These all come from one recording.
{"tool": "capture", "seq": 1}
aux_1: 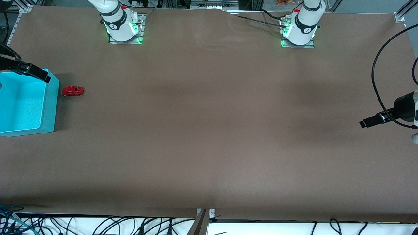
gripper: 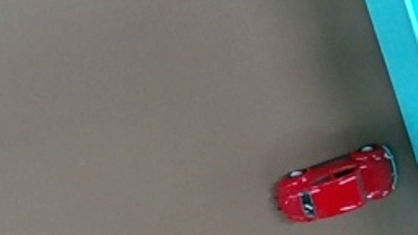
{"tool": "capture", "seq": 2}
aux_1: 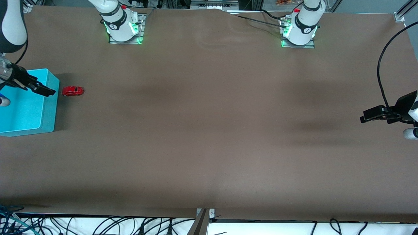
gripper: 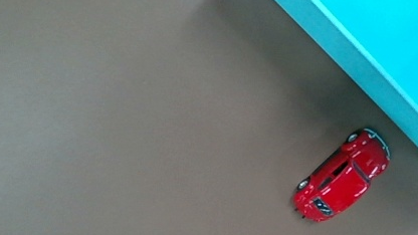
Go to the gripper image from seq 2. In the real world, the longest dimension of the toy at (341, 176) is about 0.112 metres.
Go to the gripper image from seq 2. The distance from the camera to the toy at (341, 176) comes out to 0.376 metres.
